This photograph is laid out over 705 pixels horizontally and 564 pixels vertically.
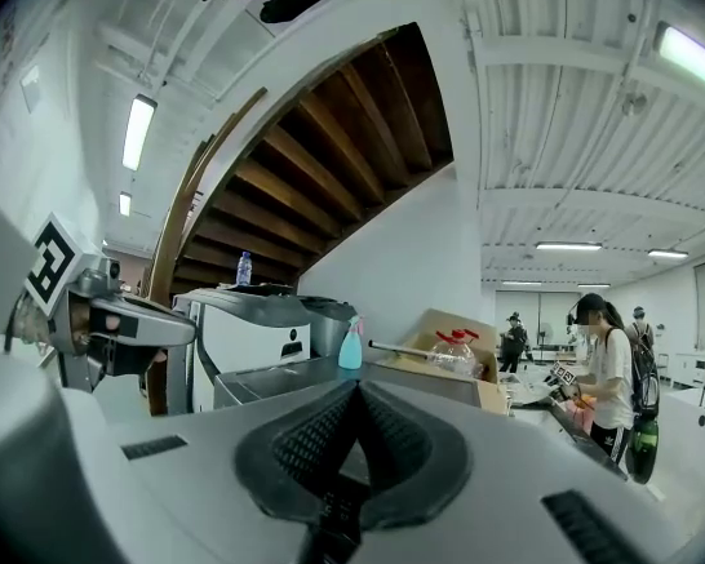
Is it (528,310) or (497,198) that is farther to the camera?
(528,310)

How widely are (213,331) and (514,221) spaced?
366.5 cm

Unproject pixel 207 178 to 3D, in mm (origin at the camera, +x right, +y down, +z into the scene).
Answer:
(-1053, -750, 1152)

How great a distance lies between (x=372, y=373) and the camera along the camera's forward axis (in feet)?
2.067

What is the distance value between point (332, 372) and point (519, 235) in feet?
12.574

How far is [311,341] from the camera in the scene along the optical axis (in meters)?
1.326

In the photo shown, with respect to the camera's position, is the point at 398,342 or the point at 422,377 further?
the point at 398,342

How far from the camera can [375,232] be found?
1.880 m

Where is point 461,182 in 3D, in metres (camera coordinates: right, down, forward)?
(1.056, -0.980, 1.648)

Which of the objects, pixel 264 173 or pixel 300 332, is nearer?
pixel 300 332

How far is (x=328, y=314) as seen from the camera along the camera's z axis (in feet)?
4.459

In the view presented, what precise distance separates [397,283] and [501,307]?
5.259 metres

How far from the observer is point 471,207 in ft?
6.051

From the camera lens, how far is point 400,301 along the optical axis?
1723mm

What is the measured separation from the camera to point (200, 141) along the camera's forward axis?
129.3 cm

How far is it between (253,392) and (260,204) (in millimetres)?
1442

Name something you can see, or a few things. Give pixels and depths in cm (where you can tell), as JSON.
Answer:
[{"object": "cardboard box", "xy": [446, 327], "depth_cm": 137.8}, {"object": "white shirt", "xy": [610, 364]}, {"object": "small water bottle", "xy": [245, 269]}, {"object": "blue spray bottle", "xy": [351, 345], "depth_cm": 68.1}, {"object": "white appliance", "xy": [251, 331], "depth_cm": 67.8}]

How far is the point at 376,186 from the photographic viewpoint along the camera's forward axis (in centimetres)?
164.6
